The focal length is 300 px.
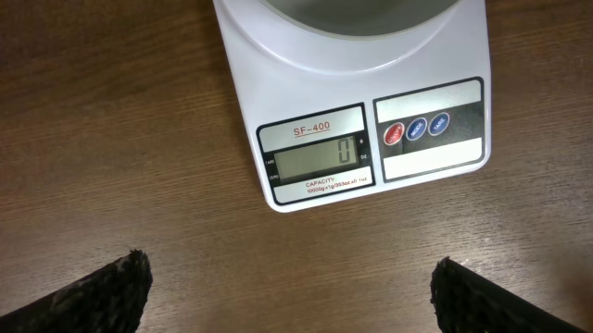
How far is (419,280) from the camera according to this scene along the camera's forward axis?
0.232 meters

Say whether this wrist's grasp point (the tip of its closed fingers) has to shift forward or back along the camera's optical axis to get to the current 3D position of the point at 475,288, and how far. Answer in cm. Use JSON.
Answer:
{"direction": "back", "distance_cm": 1.8}

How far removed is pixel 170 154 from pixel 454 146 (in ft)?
0.629

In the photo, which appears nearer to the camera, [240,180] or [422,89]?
[422,89]

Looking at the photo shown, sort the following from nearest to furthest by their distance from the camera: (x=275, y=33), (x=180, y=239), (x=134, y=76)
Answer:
(x=275, y=33) → (x=134, y=76) → (x=180, y=239)

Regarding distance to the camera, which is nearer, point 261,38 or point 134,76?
point 261,38

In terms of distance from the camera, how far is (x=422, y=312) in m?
0.238

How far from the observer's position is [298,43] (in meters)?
0.165

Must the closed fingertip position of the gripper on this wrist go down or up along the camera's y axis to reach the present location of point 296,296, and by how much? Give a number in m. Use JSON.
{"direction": "down", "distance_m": 0.067}

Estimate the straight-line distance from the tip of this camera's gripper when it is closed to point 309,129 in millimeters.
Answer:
109

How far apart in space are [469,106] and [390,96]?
5.1 centimetres

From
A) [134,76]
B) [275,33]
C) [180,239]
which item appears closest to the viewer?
[275,33]

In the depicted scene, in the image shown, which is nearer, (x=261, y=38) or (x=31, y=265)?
(x=261, y=38)

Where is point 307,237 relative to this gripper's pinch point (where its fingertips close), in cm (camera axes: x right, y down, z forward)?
(0.8, 1.9, 12.9)

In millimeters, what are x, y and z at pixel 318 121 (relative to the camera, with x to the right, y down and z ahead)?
(13, -28, 186)

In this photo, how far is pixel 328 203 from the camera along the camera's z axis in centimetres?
20.3

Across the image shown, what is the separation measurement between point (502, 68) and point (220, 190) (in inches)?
8.34

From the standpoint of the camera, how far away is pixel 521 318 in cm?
6.3

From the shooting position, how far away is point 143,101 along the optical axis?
8.04 inches

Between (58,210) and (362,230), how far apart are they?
225mm

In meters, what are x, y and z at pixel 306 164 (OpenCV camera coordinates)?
(0.006, -0.002, 0.195)

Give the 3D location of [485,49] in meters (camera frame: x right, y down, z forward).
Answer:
(0.112, -0.070, 0.177)

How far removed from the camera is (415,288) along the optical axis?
0.233m

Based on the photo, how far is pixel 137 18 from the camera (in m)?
0.194

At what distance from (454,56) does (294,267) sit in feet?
0.589

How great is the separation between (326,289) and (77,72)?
0.774 feet

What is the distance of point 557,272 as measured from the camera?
0.758ft
